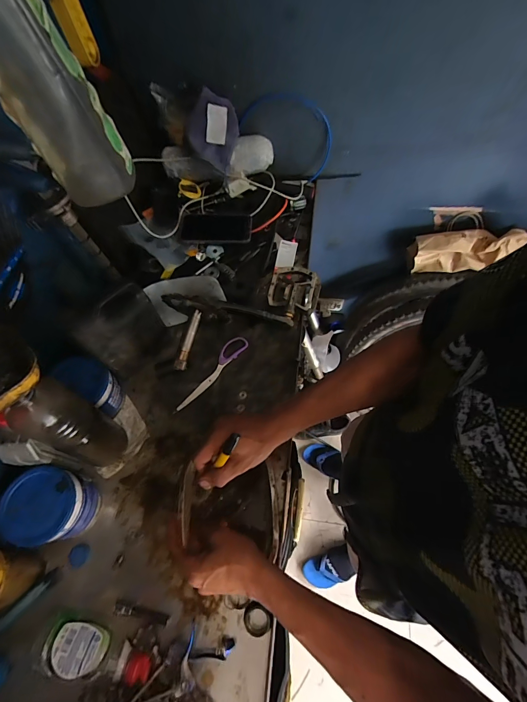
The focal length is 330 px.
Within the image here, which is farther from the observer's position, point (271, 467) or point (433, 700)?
point (271, 467)

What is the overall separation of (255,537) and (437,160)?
92.2 cm

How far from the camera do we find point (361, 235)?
1.01 m

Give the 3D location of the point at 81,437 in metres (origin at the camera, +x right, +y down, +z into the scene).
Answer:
(-0.259, 0.123, 0.474)

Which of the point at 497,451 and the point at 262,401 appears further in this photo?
the point at 262,401

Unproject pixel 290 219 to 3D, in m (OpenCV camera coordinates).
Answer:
(0.067, -0.323, 0.815)

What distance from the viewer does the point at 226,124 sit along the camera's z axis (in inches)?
28.10

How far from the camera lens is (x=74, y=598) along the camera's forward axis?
0.51 m

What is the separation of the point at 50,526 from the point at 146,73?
2.780ft

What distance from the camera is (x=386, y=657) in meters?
0.33

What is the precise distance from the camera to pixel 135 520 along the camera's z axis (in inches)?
21.56

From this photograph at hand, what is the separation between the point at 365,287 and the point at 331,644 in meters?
1.07

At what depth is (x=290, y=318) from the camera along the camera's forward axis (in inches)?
26.28

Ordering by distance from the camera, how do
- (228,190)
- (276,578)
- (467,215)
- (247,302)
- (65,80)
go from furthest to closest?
(467,215) → (228,190) → (247,302) → (276,578) → (65,80)

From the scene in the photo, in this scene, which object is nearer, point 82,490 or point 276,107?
point 82,490

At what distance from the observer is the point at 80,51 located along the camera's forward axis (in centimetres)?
57.2

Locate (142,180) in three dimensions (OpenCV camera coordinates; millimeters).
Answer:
(-262, -368, 720)

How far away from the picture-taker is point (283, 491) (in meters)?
0.56

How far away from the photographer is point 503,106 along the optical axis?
68.2cm

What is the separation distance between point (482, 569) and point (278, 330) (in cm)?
49.9

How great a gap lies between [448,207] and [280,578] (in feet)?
3.09

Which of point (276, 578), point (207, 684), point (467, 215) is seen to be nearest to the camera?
point (276, 578)

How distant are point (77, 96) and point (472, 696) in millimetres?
583
